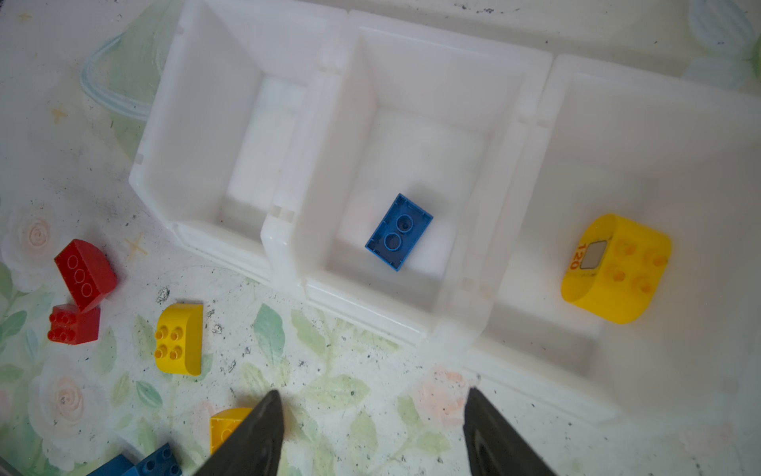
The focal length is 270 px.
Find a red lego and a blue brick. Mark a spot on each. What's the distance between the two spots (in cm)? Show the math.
Red lego: at (83, 265), depth ~ 26.5 cm
Blue brick: at (405, 222), depth ~ 20.8 cm
Gap across the image ~ 31.6 cm
Depth gap = 26.5 - 20.8 = 5.7 cm
Total distance = sqrt(gap across the image**2 + depth gap**2) = sqrt(31.6**2 + 5.7**2) = 32.1 cm
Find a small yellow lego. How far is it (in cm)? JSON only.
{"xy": [622, 253], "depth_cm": 16.3}
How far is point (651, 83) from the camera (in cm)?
13.2
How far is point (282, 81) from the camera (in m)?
0.254
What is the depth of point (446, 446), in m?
0.216
